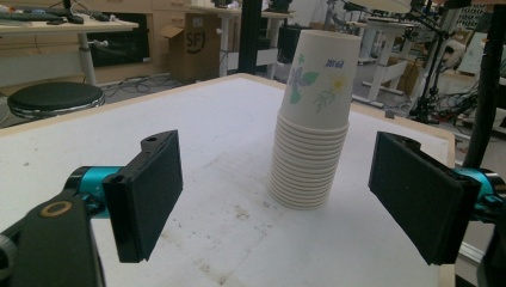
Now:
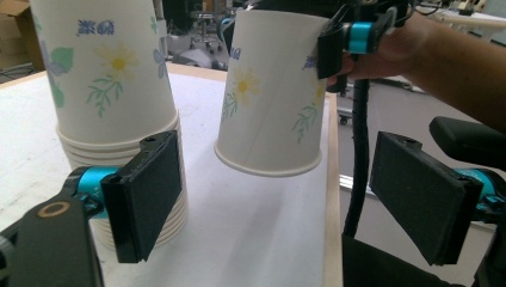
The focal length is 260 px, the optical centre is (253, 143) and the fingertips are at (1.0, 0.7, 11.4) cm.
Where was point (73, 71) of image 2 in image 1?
[313, 85]
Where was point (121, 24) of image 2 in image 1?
[347, 63]
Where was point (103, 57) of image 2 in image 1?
[332, 80]
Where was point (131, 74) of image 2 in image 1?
[341, 91]
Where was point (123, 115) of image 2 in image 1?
[329, 113]
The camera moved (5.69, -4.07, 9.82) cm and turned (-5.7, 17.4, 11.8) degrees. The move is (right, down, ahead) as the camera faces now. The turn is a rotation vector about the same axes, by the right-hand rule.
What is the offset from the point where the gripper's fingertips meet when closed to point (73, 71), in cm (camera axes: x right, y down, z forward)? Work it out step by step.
In image 1: (313, 85)
Lens distortion: small
With the camera's turn undone = (313, 85) rotated by (5.7, -17.4, -11.8) degrees = (218, 55)
Shift in x = 218 - 73 = 145 px
Pixels from centre = 218 - 253 = -35 px
Depth = (focal length · move right - pixels from centre · move ahead) / shift = (260 · 5.69 - (-35) · 9.82) / 145 = (1479.4 - (-343.7)) / 145 = 1823.1 / 145 = 12.6 cm
Right of the camera = (x - centre x) · depth / focal length = (73 - 253) · 12.6 / 260 = -8.7 cm
Down from the camera = (y - centre y) · depth / focal length = (71 - 143) · 12.6 / 260 = -3.5 cm
Offset = (right, down, depth) - fingertips = (-8.7, -3.5, 12.6) - (1.0, 0.7, 11.4) = (-9.7, -4.2, 1.2) cm
Between the fingers? no
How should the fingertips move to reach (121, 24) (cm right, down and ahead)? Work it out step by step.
In image 1: (347, 63)
Lens distortion: small
With the camera's turn undone = (347, 63) rotated by (5.7, -17.4, -11.8) degrees = (246, 29)
Shift in x = 246 - 121 = 125 px
Pixels from centre = 246 - 253 = -7 px
Depth = (focal length · move right - pixels from centre · move ahead) / shift = (260 · 5.69 - (-7) · 9.82) / 125 = (1479.4 - (-68.74)) / 125 = 1548.14 / 125 = 12.4 cm
Right of the camera = (x - centre x) · depth / focal length = (121 - 253) · 12.4 / 260 = -6.3 cm
Down from the camera = (y - centre y) · depth / focal length = (24 - 143) · 12.4 / 260 = -5.7 cm
Offset = (right, down, depth) - fingertips = (-6.3, -5.7, 12.4) - (1.0, 0.7, 11.4) = (-7.3, -6.4, 1.0) cm
Between the fingers? no
